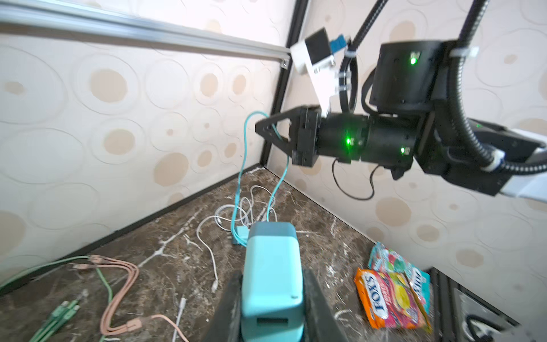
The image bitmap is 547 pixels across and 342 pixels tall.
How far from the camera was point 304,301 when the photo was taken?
0.245 feet

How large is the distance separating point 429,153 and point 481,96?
17.78 inches

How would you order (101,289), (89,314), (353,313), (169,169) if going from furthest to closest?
(169,169), (353,313), (101,289), (89,314)

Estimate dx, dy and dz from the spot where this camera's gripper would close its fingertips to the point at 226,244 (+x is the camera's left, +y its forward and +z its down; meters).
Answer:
(0.122, 0.427, 0.134)

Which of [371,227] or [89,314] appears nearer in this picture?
[89,314]

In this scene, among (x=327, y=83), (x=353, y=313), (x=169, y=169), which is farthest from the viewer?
(x=169, y=169)

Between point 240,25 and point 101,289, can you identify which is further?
point 240,25

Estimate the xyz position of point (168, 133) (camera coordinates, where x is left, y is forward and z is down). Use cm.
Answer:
(26.7, 49.9, -9.2)

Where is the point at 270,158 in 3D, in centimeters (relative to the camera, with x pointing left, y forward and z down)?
(0.4, 91.8, -5.7)

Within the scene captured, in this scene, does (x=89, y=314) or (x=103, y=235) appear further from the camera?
(x=103, y=235)

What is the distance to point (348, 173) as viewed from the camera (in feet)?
2.335

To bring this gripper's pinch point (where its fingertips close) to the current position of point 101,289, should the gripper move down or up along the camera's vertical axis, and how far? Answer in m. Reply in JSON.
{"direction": "down", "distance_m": 0.169}

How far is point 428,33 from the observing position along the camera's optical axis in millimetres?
478

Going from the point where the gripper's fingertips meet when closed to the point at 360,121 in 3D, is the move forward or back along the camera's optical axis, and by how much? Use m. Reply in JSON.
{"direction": "forward", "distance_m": 0.137}

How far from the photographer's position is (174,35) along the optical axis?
373mm

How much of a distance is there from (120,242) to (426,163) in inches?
24.02

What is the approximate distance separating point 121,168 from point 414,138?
56.2 cm

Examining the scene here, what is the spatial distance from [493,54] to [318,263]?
619mm

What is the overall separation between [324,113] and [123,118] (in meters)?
0.412

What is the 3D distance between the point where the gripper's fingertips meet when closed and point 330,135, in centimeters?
18.8

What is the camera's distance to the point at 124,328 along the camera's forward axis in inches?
13.48

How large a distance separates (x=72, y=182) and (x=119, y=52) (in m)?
0.260

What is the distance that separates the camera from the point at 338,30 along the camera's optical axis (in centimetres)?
59.3

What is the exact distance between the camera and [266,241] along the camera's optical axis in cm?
9.6

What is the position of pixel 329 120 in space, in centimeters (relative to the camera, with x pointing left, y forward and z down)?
(-7.4, 24.2, -6.0)

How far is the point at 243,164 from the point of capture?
0.801 m

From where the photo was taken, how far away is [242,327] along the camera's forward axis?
0.073m
